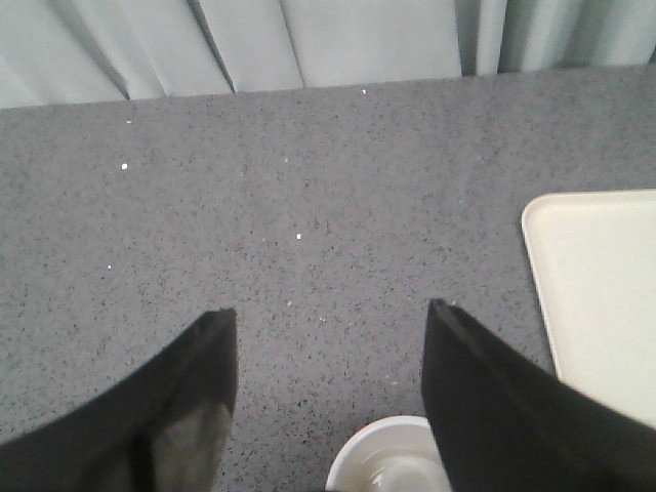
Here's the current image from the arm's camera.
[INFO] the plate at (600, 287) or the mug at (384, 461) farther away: plate
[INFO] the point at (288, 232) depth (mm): 498
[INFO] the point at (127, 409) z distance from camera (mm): 74
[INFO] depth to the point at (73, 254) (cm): 51.2
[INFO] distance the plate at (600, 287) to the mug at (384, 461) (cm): 23.0
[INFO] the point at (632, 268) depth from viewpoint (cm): 43.1
